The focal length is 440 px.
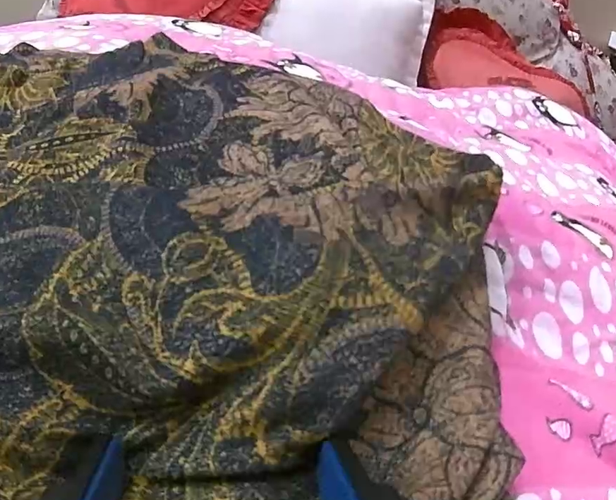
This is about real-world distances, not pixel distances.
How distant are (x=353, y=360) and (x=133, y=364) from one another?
55mm

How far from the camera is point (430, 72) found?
0.714 m

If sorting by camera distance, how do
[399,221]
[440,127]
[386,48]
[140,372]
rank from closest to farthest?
[140,372], [399,221], [440,127], [386,48]

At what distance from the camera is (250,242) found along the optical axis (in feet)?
0.422

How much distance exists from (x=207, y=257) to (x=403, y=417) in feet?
0.234

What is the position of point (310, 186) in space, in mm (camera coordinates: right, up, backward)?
(1, 23, -155)

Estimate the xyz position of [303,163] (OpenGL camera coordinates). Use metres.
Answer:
(-0.001, 0.034, -0.168)

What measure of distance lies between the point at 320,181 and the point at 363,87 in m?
0.207

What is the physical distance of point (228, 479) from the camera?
3.52 inches

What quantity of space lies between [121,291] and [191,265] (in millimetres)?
21

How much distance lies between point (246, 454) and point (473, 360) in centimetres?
7.2

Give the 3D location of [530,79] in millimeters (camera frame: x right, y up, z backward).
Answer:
(424, 330, -686)

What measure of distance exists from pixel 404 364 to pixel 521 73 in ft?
2.576

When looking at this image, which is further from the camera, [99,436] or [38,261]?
[38,261]

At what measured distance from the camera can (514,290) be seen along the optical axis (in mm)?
189

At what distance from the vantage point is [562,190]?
271 mm

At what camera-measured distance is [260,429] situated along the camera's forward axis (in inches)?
3.74

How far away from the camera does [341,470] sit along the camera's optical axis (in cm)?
8.7

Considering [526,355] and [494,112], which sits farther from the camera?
[494,112]

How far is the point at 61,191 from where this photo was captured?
13.6 cm

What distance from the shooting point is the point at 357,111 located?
0.670ft

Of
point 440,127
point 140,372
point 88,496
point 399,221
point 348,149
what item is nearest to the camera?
point 88,496

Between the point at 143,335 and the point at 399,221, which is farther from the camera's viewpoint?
the point at 399,221
